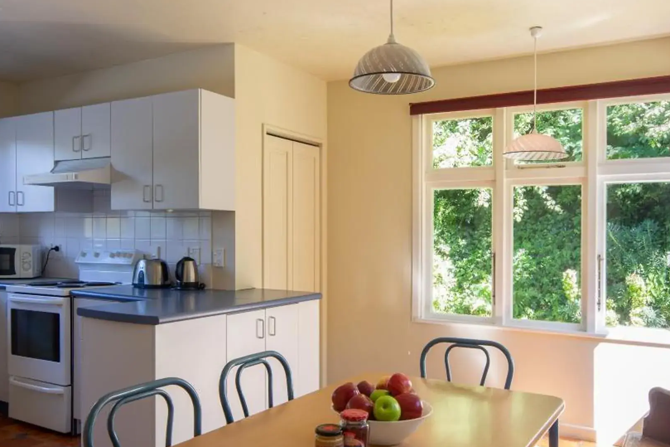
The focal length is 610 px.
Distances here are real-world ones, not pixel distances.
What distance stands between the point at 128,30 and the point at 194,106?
2.07ft

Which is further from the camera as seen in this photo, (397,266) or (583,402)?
(397,266)

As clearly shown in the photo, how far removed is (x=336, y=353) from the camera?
488 centimetres

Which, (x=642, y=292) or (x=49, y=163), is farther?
(x=49, y=163)

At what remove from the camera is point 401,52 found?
2.12m

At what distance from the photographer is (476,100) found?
170 inches

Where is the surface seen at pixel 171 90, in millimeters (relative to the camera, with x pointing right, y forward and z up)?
(-1133, 4358, 925)

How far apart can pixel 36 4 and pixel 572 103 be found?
3.28 m

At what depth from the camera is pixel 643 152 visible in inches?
150

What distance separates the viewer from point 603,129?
3932mm

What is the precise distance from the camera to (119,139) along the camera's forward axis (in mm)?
4197

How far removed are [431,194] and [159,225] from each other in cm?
201

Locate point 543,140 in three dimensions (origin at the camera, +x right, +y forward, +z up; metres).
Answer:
(1.20, 3.48, 0.47)

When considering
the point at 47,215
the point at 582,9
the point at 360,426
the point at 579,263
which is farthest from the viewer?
the point at 47,215

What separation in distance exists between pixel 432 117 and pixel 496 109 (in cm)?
48

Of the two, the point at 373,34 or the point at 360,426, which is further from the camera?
the point at 373,34

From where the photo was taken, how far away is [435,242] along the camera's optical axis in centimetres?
454

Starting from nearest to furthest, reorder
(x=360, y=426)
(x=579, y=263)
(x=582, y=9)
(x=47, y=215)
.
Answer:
(x=360, y=426), (x=582, y=9), (x=579, y=263), (x=47, y=215)

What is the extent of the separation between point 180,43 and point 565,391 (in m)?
3.41

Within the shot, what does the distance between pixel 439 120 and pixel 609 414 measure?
7.65 ft

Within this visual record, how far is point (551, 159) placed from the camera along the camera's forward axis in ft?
12.3

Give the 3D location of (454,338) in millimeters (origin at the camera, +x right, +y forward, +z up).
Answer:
(567, 2834, -543)

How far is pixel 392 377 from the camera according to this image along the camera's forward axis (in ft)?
5.67
